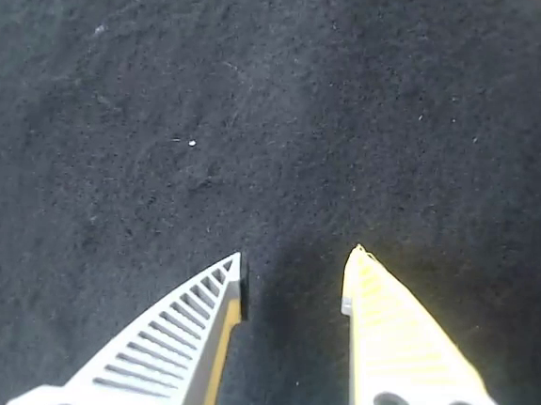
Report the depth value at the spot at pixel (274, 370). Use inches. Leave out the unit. 5.5
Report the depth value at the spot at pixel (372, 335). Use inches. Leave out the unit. 3.7
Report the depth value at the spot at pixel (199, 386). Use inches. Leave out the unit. 3.5
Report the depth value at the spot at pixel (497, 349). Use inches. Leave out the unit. 5.1
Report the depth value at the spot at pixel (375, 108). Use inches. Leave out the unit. 5.6
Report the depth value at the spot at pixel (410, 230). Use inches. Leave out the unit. 5.4
